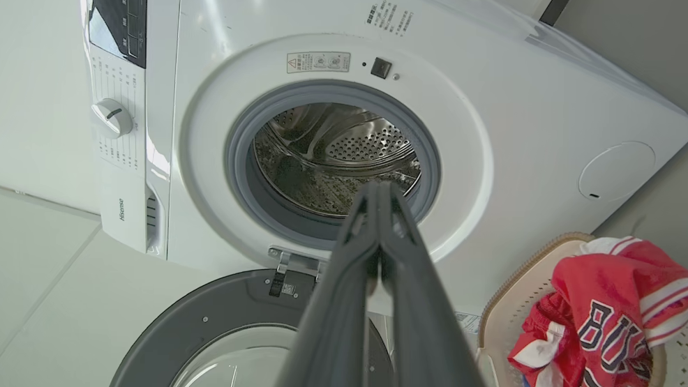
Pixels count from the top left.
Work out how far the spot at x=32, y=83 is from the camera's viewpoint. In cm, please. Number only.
115.9
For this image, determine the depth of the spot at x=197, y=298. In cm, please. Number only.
60.9
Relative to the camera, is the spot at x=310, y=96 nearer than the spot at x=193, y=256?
yes
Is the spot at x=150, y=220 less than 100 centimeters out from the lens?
yes
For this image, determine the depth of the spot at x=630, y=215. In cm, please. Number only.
53.4
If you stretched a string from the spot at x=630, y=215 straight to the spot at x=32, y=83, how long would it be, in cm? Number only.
167.7
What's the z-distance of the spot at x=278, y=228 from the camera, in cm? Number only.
64.6
